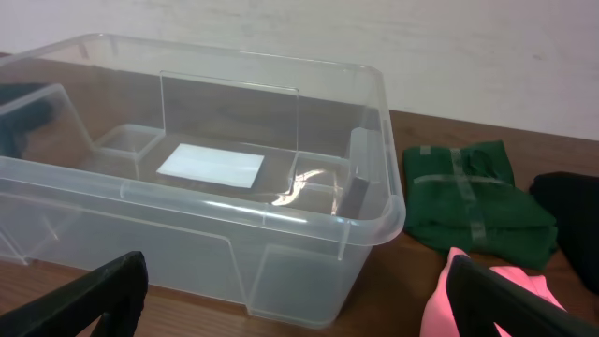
**Where would the teal garment near column 518, row 230 land, bottom or top, once the image is given a quarter-turn clockwise?**
Bottom.

**To set a sponge in the same half of the image as the teal garment near column 518, row 230, should the robot put it in the right or left half?**
Right.

